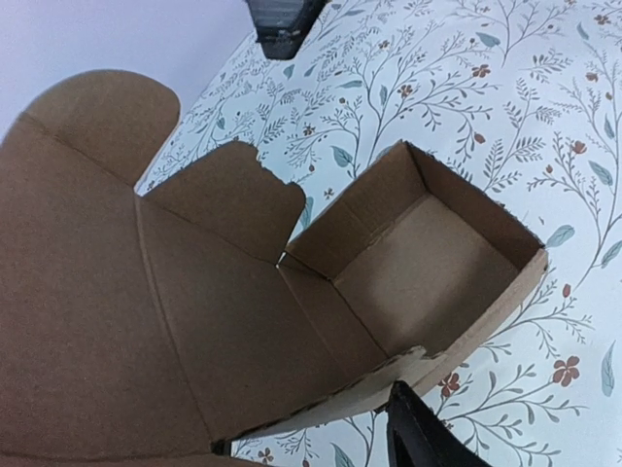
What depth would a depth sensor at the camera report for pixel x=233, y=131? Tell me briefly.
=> I'd say 41.0 cm.
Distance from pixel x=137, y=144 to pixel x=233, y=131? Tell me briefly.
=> That's roughly 30.6 cm.
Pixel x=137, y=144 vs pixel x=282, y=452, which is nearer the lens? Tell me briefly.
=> The closer one is pixel x=137, y=144.
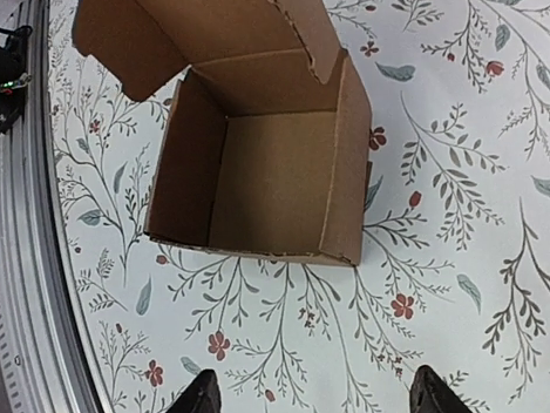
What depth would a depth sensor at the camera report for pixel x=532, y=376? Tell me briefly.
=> I'd say 17.3 cm.
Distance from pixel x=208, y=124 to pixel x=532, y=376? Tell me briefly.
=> That's roughly 25.5 cm.
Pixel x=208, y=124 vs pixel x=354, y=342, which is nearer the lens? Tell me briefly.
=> The closer one is pixel x=354, y=342.
